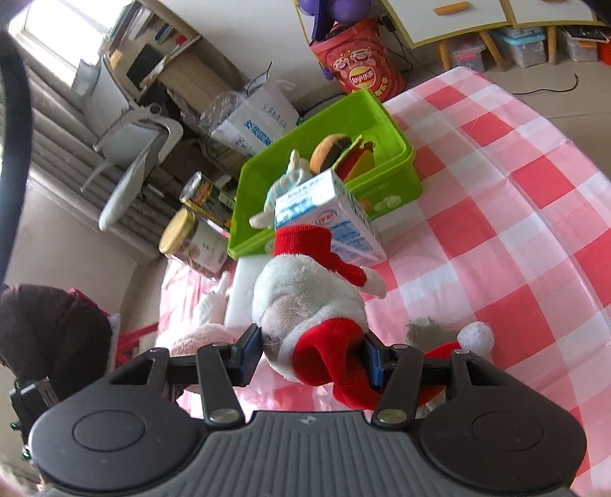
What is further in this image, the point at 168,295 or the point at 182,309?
the point at 168,295

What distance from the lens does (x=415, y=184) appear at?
28.5 centimetres

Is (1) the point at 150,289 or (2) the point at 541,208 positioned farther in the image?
(1) the point at 150,289

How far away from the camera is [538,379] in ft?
0.483

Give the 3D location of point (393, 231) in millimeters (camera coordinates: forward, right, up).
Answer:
(300, 94, 37)

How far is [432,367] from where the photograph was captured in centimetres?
8.6

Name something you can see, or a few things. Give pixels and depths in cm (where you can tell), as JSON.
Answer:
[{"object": "red Santa outfit", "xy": [306, 302], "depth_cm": 12.1}, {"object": "grey cloth", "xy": [427, 330]}]

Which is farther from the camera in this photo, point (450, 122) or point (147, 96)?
point (147, 96)

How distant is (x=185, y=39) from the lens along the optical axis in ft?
3.235

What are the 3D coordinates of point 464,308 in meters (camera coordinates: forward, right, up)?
(0.215, 0.133, -0.037)

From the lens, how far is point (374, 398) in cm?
10.7

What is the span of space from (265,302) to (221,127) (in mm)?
1155

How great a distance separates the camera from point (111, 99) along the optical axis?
3.042 ft

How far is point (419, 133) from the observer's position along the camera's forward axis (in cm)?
34.6

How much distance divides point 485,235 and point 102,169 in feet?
5.634

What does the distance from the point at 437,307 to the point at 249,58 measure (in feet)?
4.670

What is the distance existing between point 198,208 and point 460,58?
1009mm

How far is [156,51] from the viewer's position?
1.122 meters
